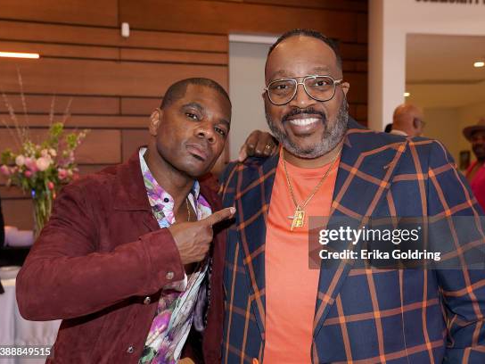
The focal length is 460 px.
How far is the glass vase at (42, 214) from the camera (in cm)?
307.8
